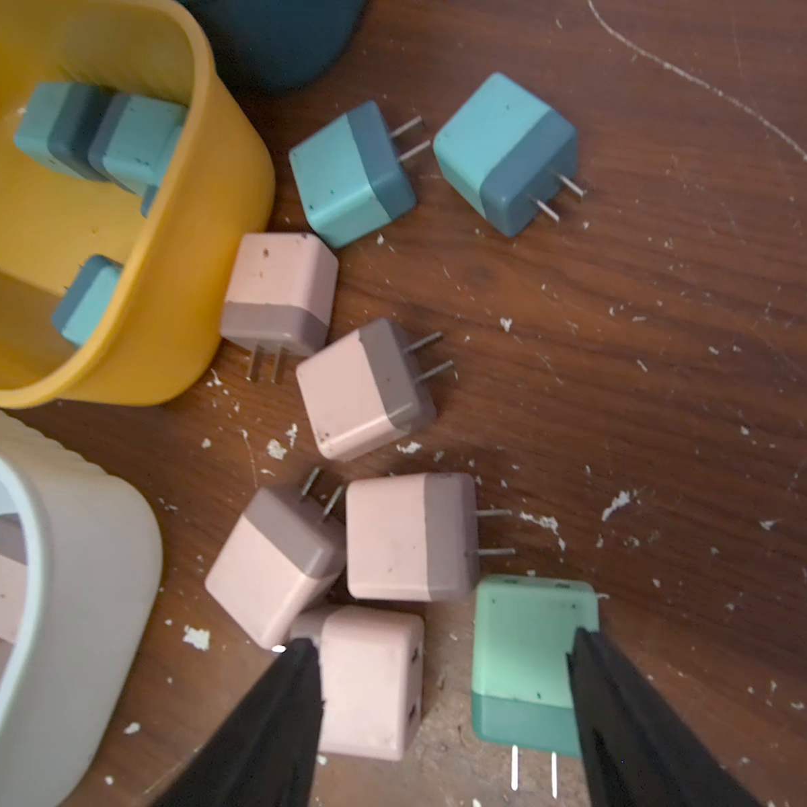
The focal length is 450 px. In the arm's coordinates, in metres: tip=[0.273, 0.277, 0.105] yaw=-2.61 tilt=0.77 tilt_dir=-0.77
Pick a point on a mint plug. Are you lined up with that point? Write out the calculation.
Mint plug: at (527, 650)
Going straight down, the gripper lands at: (480, 615)
Error right in the picture ~ 0.015 m
Error up in the picture ~ -0.010 m
Picture right, in the arm's axes = (cos(yaw), sin(yaw)) = (cos(-2.61), sin(-2.61)) = (-0.862, -0.507)
Picture up, in the arm's axes = (-sin(yaw), cos(yaw)) = (0.507, -0.862)
Move = error right * picture right + error up * picture up = 0.015 * (-0.862, -0.507) + (-0.010) * (0.507, -0.862) = (-0.018, 0.001) m
New position = tip + move = (0.273, 0.277) + (-0.018, 0.001) = (0.255, 0.278) m
Distance to move = sqrt((-0.018)**2 + 0.001**2) = 0.018 m
Lined up (within 0.02 m)? 0.018 < 0.02, so yes
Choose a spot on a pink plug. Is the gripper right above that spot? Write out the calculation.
Pink plug: at (373, 677)
Going straight down, the gripper lands at: (480, 615)
Error right in the picture ~ -0.040 m
Error up in the picture ~ -0.022 m
Picture right, in the arm's axes = (cos(yaw), sin(yaw)) = (cos(-2.61), sin(-2.61)) = (-0.862, -0.507)
Picture up, in the arm's axes = (-sin(yaw), cos(yaw)) = (0.507, -0.862)
Move = error right * picture right + error up * picture up = -0.040 * (-0.862, -0.507) + (-0.022) * (0.507, -0.862) = (0.023, 0.039) m
New position = tip + move = (0.273, 0.277) + (0.023, 0.039) = (0.296, 0.316) m
Distance to move = sqrt(0.023**2 + 0.039**2) = 0.045 m
Lined up (within 0.02 m)? 0.045 >= 0.02, so no
